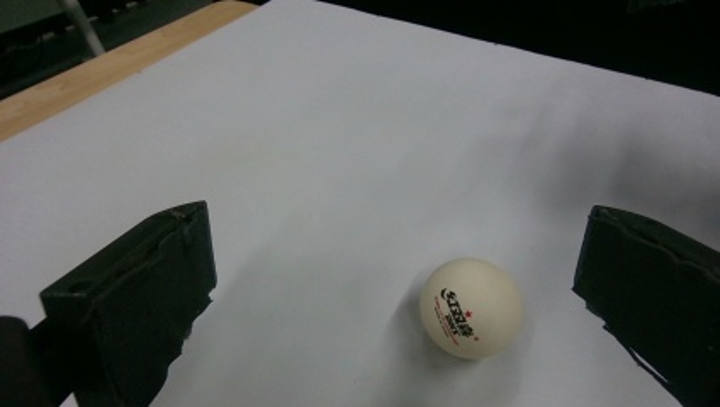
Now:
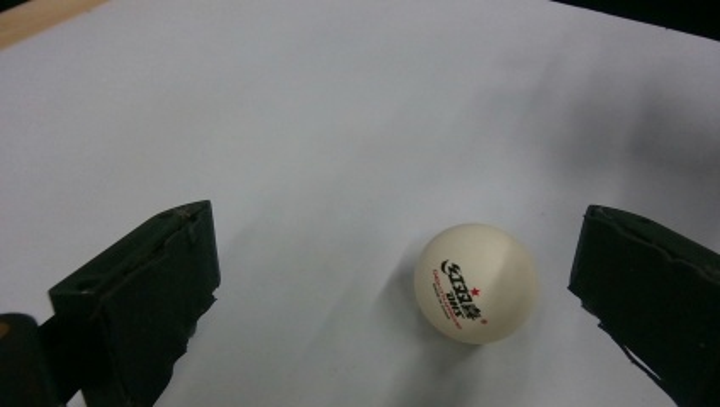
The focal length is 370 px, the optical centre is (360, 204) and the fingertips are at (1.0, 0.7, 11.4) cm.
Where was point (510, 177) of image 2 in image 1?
[504, 216]
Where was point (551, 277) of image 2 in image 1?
[539, 303]
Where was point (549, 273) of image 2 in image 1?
[537, 300]
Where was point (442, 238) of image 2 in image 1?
[442, 270]
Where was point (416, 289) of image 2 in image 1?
[422, 313]
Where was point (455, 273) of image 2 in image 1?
[452, 298]
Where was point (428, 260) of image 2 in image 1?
[431, 288]
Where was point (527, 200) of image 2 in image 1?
[519, 237]
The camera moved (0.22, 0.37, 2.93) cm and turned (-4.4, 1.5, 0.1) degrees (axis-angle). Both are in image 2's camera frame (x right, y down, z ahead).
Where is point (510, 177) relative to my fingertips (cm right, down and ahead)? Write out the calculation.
In image 1: (504, 216)
Lens distortion: small
Corrected for the turn = (504, 216) rotated by (4.4, -1.5, -0.1) degrees = (493, 187)
Shift in x = 493 − 510 = -17 px
Pixels from centre = 493 − 360 = 133 px
Depth = (focal length × move right − pixels from centre × move ahead) ÷ shift = (370 × 0.22 − 133 × 2.93) ÷ (-17) = (81.4 − 389.69) ÷ (-17) = -308.29 ÷ (-17) = 18.1 cm
Right of the camera = (x − centre x) × depth ÷ focal length = (510 − 360) × 18.1 ÷ 370 = 7.3 cm
Down from the camera = (y − centre y) × depth ÷ focal length = (177 − 204) × 18.1 ÷ 370 = -1.3 cm
Offset = (right, down, depth) − fingertips = (7.3, -1.3, 18.1) − (1.0, 0.7, 11.4) = (6.3, -2.0, 6.7) cm
Would closing now pinch that exact spot? no
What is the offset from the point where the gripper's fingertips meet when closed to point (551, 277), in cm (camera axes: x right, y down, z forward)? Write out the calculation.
In image 1: (539, 303)
Lens distortion: small
Corrected for the turn = (539, 303) rotated by (4.4, -1.5, -0.1) degrees = (524, 272)
Shift in x = 524 − 551 = -27 px
Pixels from centre = 524 − 360 = 164 px
Depth = (focal length × move right − pixels from centre × move ahead) ÷ shift = (370 × 0.22 − 164 × 2.93) ÷ (-27) = (81.4 − 480.52) ÷ (-27) = -399.12 ÷ (-27) = 14.8 cm
Right of the camera = (x − centre x) × depth ÷ focal length = (551 − 360) × 14.8 ÷ 370 = 7.6 cm
Down from the camera = (y − centre y) × depth ÷ focal length = (277 − 204) × 14.8 ÷ 370 = 2.9 cm
Offset = (right, down, depth) − fingertips = (7.6, 2.9, 14.8) − (1.0, 0.7, 11.4) = (6.6, 2.2, 3.4) cm
Would closing now pinch that exact spot? no
